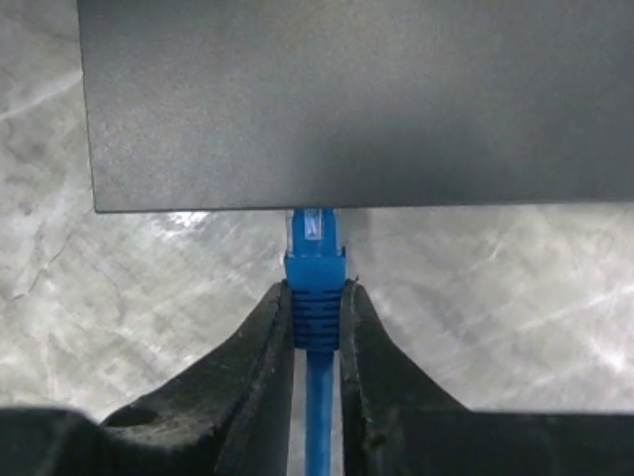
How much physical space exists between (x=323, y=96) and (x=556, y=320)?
0.079 metres

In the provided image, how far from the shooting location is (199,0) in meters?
0.127

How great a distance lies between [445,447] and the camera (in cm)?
3.3

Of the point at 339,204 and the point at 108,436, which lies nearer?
the point at 108,436

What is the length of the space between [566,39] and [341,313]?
0.228 feet

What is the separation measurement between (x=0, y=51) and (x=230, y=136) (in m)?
0.062

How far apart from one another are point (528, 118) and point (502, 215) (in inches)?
1.27

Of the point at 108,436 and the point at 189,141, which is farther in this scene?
the point at 189,141

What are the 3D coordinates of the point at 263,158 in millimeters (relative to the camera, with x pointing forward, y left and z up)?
(131, 11, 16)

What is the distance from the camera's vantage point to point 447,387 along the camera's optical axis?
15.9 cm

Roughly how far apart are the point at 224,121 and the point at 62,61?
4.6cm

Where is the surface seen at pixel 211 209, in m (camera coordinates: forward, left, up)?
(0.134, 0.022, 0.006)

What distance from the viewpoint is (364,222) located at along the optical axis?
15.1 centimetres

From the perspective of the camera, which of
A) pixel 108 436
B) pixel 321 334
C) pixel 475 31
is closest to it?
pixel 108 436

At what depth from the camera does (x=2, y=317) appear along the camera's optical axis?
0.160 meters

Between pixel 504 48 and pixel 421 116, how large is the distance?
20 mm

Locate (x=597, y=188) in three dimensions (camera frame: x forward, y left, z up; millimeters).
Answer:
(123, -55, 10)

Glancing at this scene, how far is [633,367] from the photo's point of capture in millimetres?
155

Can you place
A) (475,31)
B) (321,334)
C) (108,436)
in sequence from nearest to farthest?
1. (108,436)
2. (475,31)
3. (321,334)

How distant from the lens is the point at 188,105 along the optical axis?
0.130m

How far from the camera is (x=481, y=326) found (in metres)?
0.155

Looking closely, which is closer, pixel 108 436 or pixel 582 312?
pixel 108 436

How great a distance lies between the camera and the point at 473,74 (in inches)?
4.84
